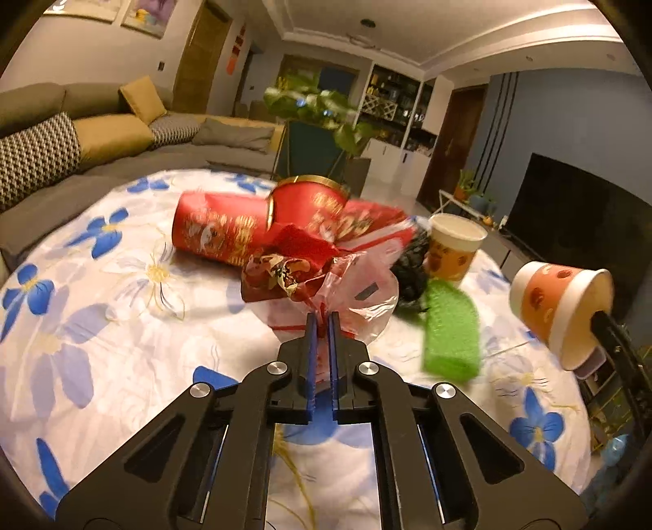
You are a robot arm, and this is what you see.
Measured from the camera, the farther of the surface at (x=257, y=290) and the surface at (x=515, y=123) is the surface at (x=515, y=123).
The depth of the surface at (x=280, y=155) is 0.570 meters.
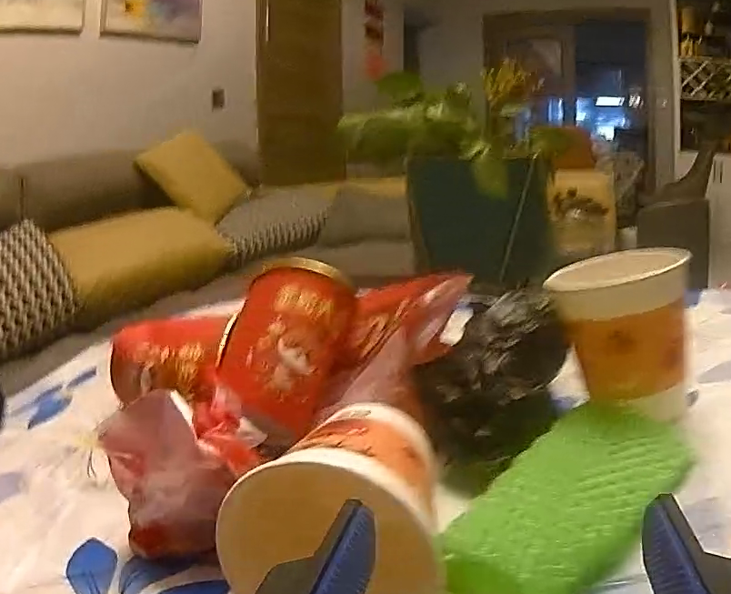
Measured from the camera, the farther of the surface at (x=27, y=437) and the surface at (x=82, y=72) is the surface at (x=82, y=72).
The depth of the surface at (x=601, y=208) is 0.994 meters.
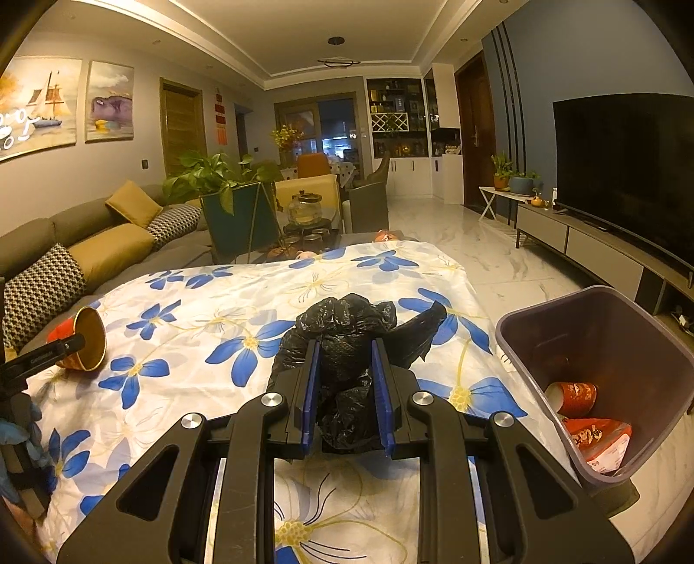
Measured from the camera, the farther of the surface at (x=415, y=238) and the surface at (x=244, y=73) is the surface at (x=244, y=73).
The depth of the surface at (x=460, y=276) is 0.340 meters.
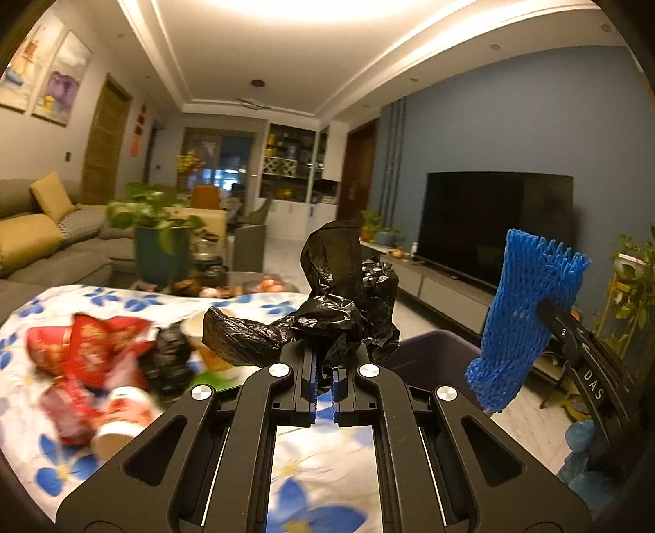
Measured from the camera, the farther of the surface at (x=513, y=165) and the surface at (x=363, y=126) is the surface at (x=363, y=126).
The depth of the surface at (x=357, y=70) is 2.460 meters.
